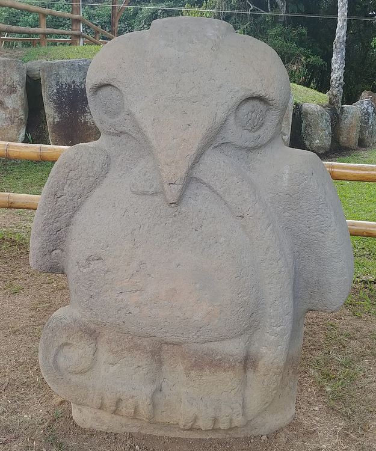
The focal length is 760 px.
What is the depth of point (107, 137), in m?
2.43
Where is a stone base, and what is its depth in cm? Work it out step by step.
Location: (171, 429)
Endpoints: (73, 418), (284, 426)
Apparent size = sqrt((284 - 73)**2 + (426 - 418)**2) = 211 px
Actual size ~ 72.7 cm
Distance = focal length * actual size / apparent size = 760 * 72.7 / 211 = 261.9 cm
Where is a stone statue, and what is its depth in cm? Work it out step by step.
Location: (186, 239)
Endpoints: (177, 435), (198, 20)
Apparent size = sqrt((198 - 177)**2 + (435 - 20)**2) = 416 px
Actual size ~ 128.6 cm
Distance = focal length * actual size / apparent size = 760 * 128.6 / 416 = 234.9 cm
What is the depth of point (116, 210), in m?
2.36
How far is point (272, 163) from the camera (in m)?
2.35
